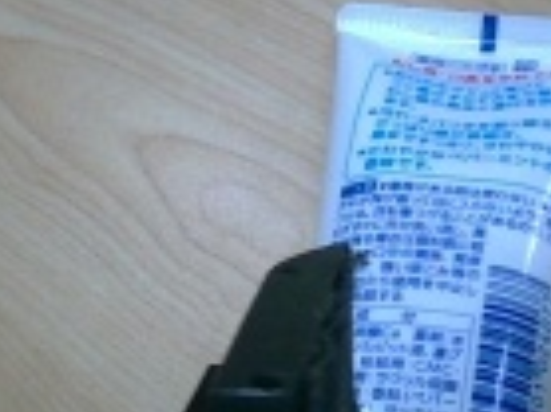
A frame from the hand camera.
distance from the tube at column 457, row 358 to pixel column 426, row 227 is roughly 2.4 centimeters
From the viewpoint, pixel column 271, row 172 is farther than the tube at column 457, row 358 by approximately 5.8 centimeters.
The estimated distance from pixel column 271, row 172 to pixel column 406, row 219 is 4.8 centimeters.
